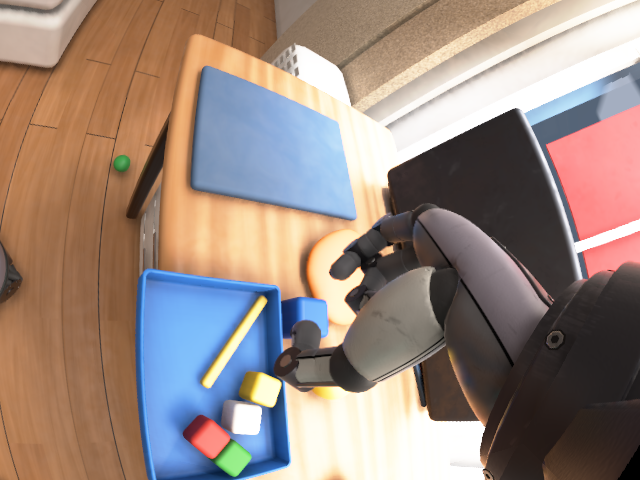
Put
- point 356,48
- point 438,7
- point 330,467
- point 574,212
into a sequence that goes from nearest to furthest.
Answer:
point 330,467
point 574,212
point 438,7
point 356,48

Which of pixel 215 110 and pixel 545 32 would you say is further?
pixel 545 32

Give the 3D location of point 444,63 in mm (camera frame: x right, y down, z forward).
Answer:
(445, -631, 885)

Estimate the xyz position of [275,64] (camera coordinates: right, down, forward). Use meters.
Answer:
(-0.157, -0.620, 0.932)

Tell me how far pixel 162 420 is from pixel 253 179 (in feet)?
1.02

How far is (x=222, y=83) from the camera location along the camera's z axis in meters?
0.40

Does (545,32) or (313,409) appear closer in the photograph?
(313,409)

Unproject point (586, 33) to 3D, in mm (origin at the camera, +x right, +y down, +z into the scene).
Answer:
(865, -670, 531)

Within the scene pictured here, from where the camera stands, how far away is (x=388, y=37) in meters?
0.90

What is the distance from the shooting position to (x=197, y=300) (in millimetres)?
305

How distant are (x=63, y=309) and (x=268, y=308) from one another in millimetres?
832

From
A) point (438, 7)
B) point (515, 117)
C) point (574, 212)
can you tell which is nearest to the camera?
point (515, 117)

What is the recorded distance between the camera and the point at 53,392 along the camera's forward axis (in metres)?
0.58

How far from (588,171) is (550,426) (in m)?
0.86

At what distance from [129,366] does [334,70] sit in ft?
4.14

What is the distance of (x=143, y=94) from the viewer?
3.543 ft

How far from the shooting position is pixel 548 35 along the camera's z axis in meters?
0.61

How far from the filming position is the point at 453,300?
0.230 feet

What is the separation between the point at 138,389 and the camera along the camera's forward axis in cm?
22.0

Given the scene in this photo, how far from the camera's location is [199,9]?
1.45 metres

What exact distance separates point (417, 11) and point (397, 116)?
0.43 meters

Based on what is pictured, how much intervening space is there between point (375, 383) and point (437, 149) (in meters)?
0.50

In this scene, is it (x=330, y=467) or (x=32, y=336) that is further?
(x=32, y=336)
